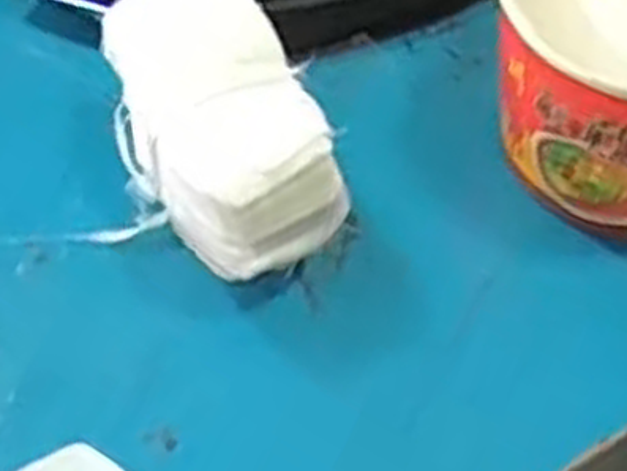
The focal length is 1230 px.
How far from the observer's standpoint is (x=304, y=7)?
1.667 ft

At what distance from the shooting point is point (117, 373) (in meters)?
0.420

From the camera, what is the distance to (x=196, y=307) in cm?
43.7

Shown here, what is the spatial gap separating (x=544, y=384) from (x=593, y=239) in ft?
0.232

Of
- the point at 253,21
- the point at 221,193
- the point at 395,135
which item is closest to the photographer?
the point at 221,193

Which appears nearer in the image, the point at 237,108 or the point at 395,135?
the point at 237,108

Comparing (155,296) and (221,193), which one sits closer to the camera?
(221,193)

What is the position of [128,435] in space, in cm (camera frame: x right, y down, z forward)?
(-6.2, 6.7, 40.7)

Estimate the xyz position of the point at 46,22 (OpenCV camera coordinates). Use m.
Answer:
(-0.117, -0.093, 0.528)

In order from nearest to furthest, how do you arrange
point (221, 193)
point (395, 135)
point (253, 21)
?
point (221, 193) → point (253, 21) → point (395, 135)

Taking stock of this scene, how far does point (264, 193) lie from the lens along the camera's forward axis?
395 mm

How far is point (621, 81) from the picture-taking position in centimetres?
39.5

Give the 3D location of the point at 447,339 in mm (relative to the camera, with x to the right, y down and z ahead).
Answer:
(47, 36, 437)

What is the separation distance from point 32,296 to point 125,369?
4.8 centimetres

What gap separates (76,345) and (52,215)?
59 mm

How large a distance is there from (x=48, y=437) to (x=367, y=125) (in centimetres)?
17.9

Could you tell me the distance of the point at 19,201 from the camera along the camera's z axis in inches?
18.31

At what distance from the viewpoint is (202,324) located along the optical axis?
43.4 centimetres

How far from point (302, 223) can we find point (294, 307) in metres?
0.040

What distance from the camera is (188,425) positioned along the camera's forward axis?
409 millimetres

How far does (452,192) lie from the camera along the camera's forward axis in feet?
1.577

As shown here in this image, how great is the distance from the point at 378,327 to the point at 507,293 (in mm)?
50
